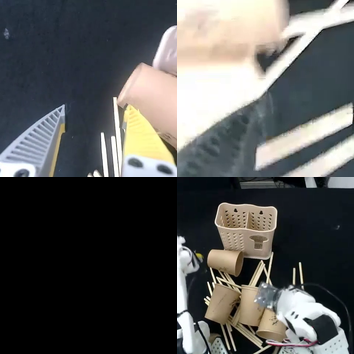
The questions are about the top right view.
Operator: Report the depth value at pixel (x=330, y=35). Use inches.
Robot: About 9.2 in from the camera.
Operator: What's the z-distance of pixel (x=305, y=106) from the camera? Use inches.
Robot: Pixel (x=305, y=106) sits about 9.2 in away.
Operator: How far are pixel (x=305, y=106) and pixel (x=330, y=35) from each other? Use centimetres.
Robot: Just about 5.5 cm.
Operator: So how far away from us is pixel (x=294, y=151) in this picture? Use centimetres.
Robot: It's roughly 23.6 cm from the lens.
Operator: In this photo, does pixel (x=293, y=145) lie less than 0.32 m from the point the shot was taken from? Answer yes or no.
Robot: yes
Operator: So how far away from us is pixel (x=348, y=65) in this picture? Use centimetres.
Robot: Roughly 23.9 cm from the viewpoint.
